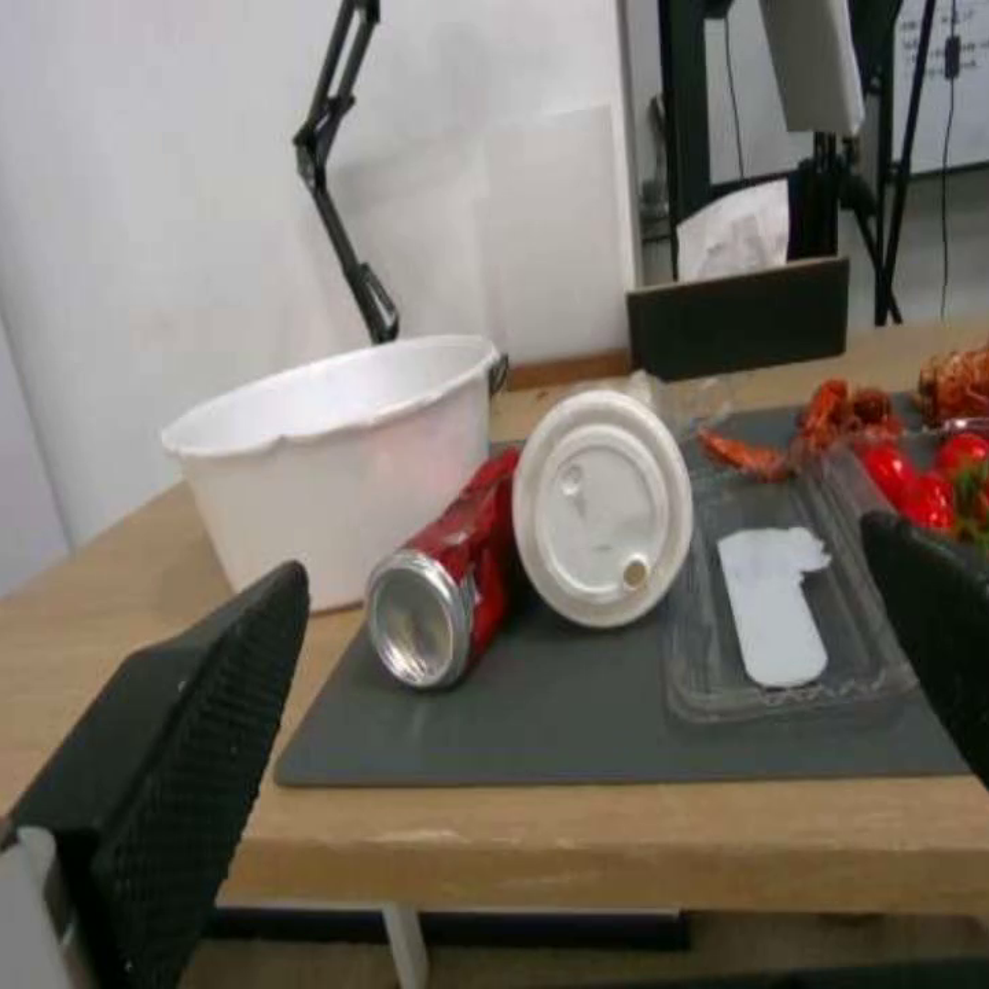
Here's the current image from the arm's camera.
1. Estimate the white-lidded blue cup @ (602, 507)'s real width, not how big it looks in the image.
About 88 mm.
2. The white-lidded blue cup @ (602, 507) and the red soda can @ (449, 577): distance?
Around 78 mm.
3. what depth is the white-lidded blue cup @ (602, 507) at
Looks like 330 mm.
